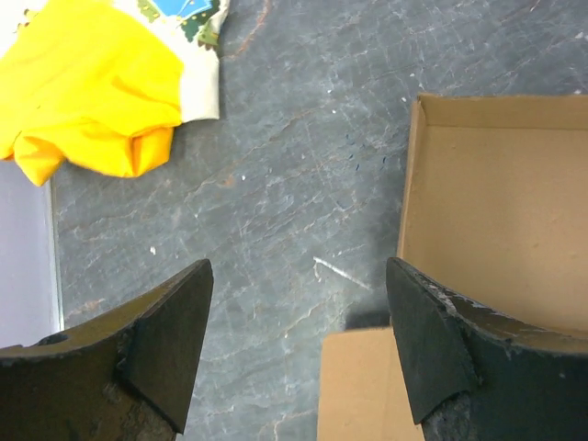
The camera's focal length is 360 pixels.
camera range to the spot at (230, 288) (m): 0.399
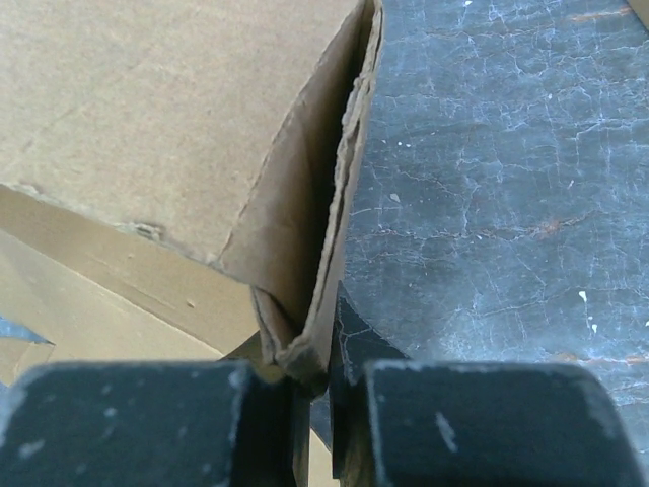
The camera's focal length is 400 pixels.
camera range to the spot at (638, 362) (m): 0.284
